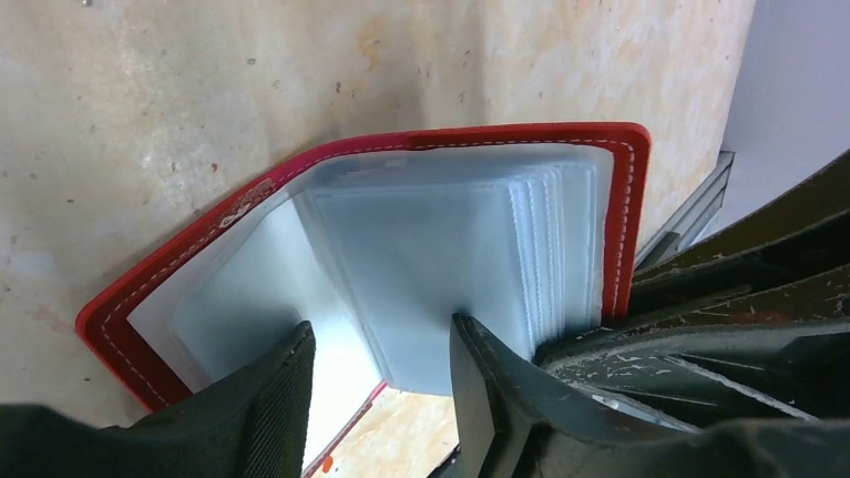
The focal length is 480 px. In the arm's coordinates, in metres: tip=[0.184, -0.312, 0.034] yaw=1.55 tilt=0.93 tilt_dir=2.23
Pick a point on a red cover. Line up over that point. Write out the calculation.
Red cover: at (108, 333)
Where the gripper would land: (378, 324)
Gap right in the picture ≈ -0.071 m
Gap up in the picture ≈ 0.018 m
Picture right, in the arm's axes = (cos(yaw), sin(yaw)) = (cos(1.55), sin(1.55)) = (0.021, 1.000)
Picture up, in the arm's axes = (-sin(yaw), cos(yaw)) = (-1.000, 0.021)
Move = gap right × picture right + gap up × picture up = -0.071 × (0.021, 1.000) + 0.018 × (-1.000, 0.021) = (-0.019, -0.071) m
Goal = tip + move = (0.184, -0.312) + (-0.019, -0.071) = (0.165, -0.383) m
Length of the move = √((-0.019)² + (-0.071)²) = 0.073 m
Lined up already (within 0.02 m)? 0.073 ≥ 0.02, so no
